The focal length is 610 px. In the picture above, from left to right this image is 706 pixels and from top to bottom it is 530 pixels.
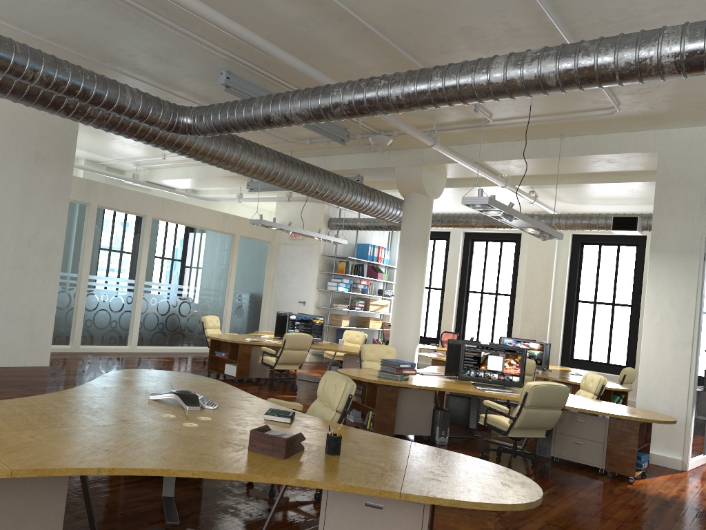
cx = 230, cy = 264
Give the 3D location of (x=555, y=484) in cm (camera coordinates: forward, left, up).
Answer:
(635, -337, -228)

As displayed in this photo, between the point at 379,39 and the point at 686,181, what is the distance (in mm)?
4839

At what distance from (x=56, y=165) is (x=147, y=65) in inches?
114

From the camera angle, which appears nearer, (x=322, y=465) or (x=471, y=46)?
(x=322, y=465)

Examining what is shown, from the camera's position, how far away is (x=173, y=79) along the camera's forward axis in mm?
8527

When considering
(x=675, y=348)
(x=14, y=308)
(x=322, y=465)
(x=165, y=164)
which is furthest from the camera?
(x=165, y=164)

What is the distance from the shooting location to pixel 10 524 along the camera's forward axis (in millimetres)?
3008

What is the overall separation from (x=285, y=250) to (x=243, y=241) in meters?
1.32

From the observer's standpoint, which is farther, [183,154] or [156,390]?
[183,154]

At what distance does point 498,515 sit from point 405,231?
21.3 feet

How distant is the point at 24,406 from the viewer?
12.9 ft

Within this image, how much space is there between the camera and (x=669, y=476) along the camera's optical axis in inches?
289

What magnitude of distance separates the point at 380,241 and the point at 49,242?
35.5ft

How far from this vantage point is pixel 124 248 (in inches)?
521

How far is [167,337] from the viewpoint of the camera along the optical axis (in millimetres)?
14287

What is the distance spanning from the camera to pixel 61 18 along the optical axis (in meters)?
6.89

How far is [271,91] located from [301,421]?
545 centimetres

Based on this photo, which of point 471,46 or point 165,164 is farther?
point 165,164

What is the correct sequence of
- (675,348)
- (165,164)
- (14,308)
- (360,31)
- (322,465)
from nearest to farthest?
(322,465)
(360,31)
(675,348)
(14,308)
(165,164)

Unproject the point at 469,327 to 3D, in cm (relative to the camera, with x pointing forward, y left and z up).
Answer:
(2264, -882, -231)

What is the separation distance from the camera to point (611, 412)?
6909 millimetres

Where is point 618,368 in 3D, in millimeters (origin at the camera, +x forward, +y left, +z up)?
(14376, -9105, -2423)

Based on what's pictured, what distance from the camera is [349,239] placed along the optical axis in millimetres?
16765
